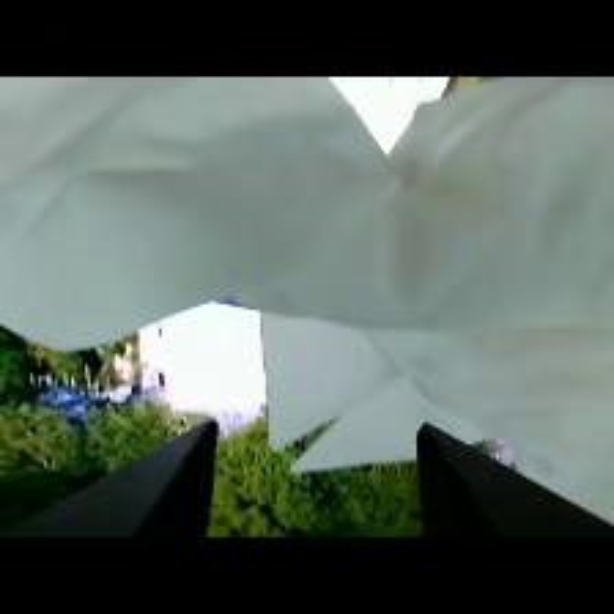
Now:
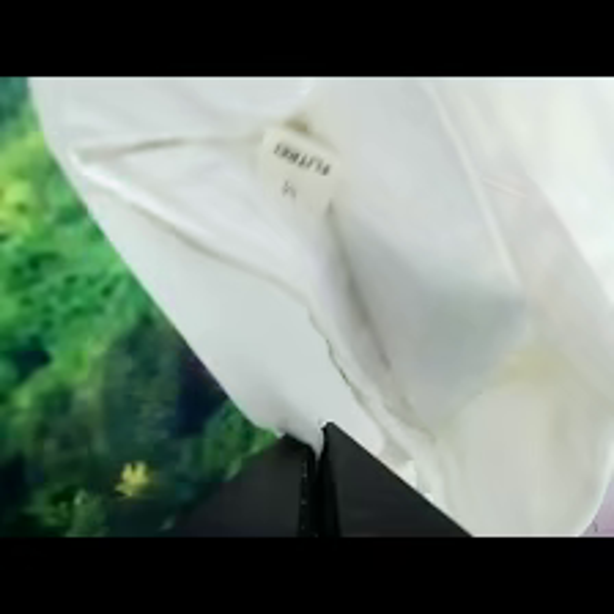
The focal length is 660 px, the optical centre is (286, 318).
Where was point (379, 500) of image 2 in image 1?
on the gripper
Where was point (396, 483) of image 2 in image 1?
on the gripper
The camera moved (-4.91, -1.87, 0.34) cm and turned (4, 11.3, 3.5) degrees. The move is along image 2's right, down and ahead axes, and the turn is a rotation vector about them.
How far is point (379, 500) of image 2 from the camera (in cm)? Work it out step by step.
In image 1: it moves with the camera, so can't triangulate
Depth by eye ≈ 11.0 cm
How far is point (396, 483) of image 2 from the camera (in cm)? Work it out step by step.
In image 1: it moves with the camera, so can't triangulate
Depth by eye ≈ 11.8 cm
